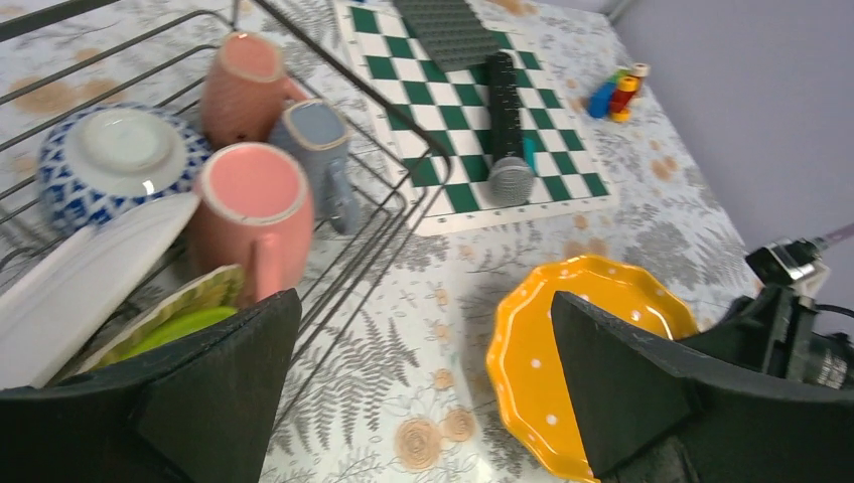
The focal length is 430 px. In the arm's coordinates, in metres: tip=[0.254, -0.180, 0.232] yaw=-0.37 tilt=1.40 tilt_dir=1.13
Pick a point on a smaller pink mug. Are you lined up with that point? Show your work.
Smaller pink mug: pixel (250, 228)
Going straight down, the gripper lands at: (307, 401)
Error right in the picture ≈ -0.062 m
Error up in the picture ≈ 0.067 m
Picture right, in the arm's axes = (cos(yaw), sin(yaw)) = (cos(-0.37), sin(-0.37)) = (0.932, -0.362)
Picture up, in the arm's axes = (-sin(yaw), cos(yaw)) = (0.362, 0.932)
Move = error right · picture right + error up · picture up = -0.062 · (0.932, -0.362) + 0.067 · (0.362, 0.932) = (-0.034, 0.085) m
Goal = tip + move = (0.254, -0.180) + (-0.034, 0.085) = (0.220, -0.095) m
Length of the move = √((-0.034)² + 0.085²) = 0.092 m
Lined up (within 0.02 m)? 0.092 ≥ 0.02, so no
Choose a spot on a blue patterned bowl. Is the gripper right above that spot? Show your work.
Blue patterned bowl: pixel (123, 155)
Going straight down, the gripper lands at: (307, 401)
Error right in the picture ≈ -0.149 m
Error up in the picture ≈ 0.127 m
Picture right, in the arm's axes = (cos(yaw), sin(yaw)) = (cos(-0.37), sin(-0.37)) = (0.932, -0.362)
Picture up, in the arm's axes = (-sin(yaw), cos(yaw)) = (0.362, 0.932)
Move = error right · picture right + error up · picture up = -0.149 · (0.932, -0.362) + 0.127 · (0.362, 0.932) = (-0.093, 0.172) m
Goal = tip + move = (0.254, -0.180) + (-0.093, 0.172) = (0.161, -0.008) m
Length of the move = √((-0.093)² + 0.172²) = 0.196 m
Lined up (within 0.02 m)? 0.196 ≥ 0.02, so no
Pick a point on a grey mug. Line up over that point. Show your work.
Grey mug: pixel (309, 133)
Going straight down, the gripper lands at: (307, 401)
Error right in the picture ≈ -0.041 m
Error up in the picture ≈ 0.157 m
Picture right, in the arm's axes = (cos(yaw), sin(yaw)) = (cos(-0.37), sin(-0.37)) = (0.932, -0.362)
Picture up, in the arm's axes = (-sin(yaw), cos(yaw)) = (0.362, 0.932)
Move = error right · picture right + error up · picture up = -0.041 · (0.932, -0.362) + 0.157 · (0.362, 0.932) = (0.019, 0.161) m
Goal = tip + move = (0.254, -0.180) + (0.019, 0.161) = (0.273, -0.019) m
Length of the move = √(0.019² + 0.161²) = 0.162 m
Lined up already (within 0.02 m)? 0.162 ≥ 0.02, so no
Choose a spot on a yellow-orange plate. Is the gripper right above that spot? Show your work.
Yellow-orange plate: pixel (617, 286)
Going straight down, the gripper lands at: (307, 401)
Error right in the picture ≈ 0.260 m
Error up in the picture ≈ 0.112 m
Picture right, in the arm's axes = (cos(yaw), sin(yaw)) = (cos(-0.37), sin(-0.37)) = (0.932, -0.362)
Picture up, in the arm's axes = (-sin(yaw), cos(yaw)) = (0.362, 0.932)
Move = error right · picture right + error up · picture up = 0.260 · (0.932, -0.362) + 0.112 · (0.362, 0.932) = (0.283, 0.010) m
Goal = tip + move = (0.254, -0.180) + (0.283, 0.010) = (0.537, -0.170) m
Length of the move = √(0.283² + 0.010²) = 0.283 m
Lined up (within 0.02 m)? 0.283 ≥ 0.02, so no
